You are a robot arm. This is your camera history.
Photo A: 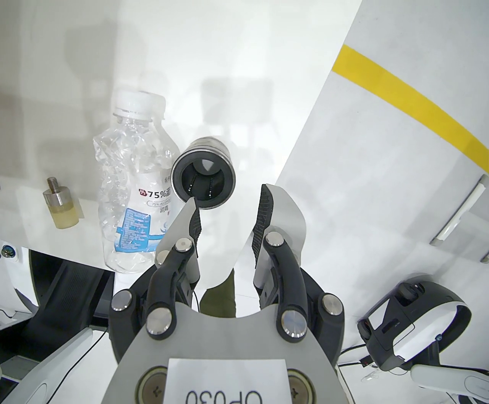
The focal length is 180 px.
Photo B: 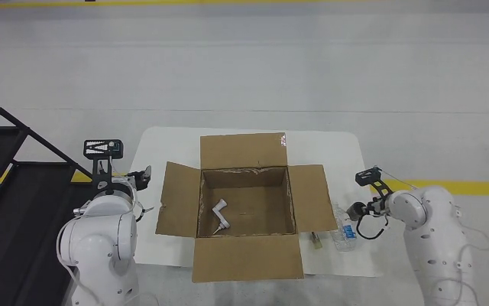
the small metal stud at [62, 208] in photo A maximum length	6.1 centimetres.
